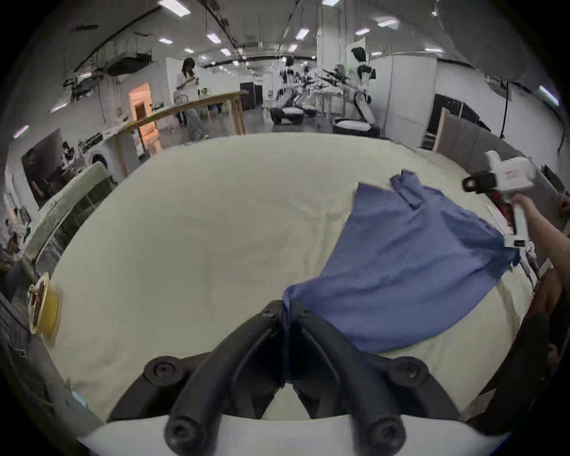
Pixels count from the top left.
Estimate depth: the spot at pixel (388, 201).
0.338 m.
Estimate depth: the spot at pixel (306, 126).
3.088 m.
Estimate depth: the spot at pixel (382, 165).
0.531 m.
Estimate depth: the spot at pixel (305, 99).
3.709 m.
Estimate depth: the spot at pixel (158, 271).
0.229 m.
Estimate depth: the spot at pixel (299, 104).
3.766 m.
